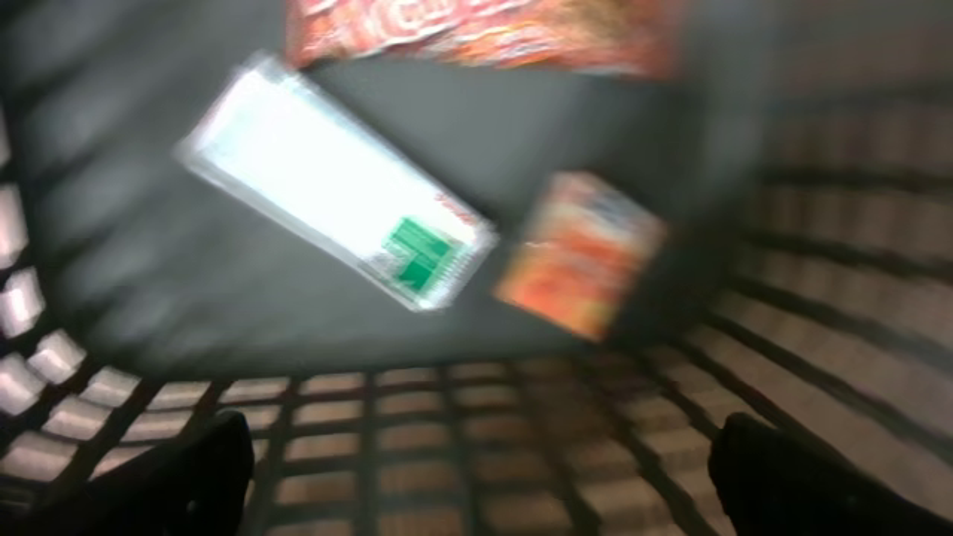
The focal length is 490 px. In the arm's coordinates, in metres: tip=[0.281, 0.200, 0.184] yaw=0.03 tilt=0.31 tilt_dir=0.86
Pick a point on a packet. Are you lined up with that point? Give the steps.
Packet: pixel (597, 235)
Spot straight below the gripper: (414, 272)
Gap right in the picture ≈ 0.090 m
Gap up in the picture ≈ 0.016 m
Picture right, in the arm's axes = (cos(yaw), sin(yaw)) = (cos(0.03), sin(0.03)) = (1.000, 0.030)
Picture up, in the arm's axes = (-sin(yaw), cos(yaw)) = (-0.030, 1.000)
Move = gap right × picture right + gap up × picture up = 0.090 × (1.000, 0.030) + 0.016 × (-0.030, 1.000) = (0.090, 0.019) m
Goal = tip + move = (0.281, 0.200) + (0.090, 0.019) = (0.371, 0.219) m
Distance to move = √(0.090² + 0.019²) = 0.092 m
Lined up (within 0.02 m)? 0.092 ≥ 0.02, so no
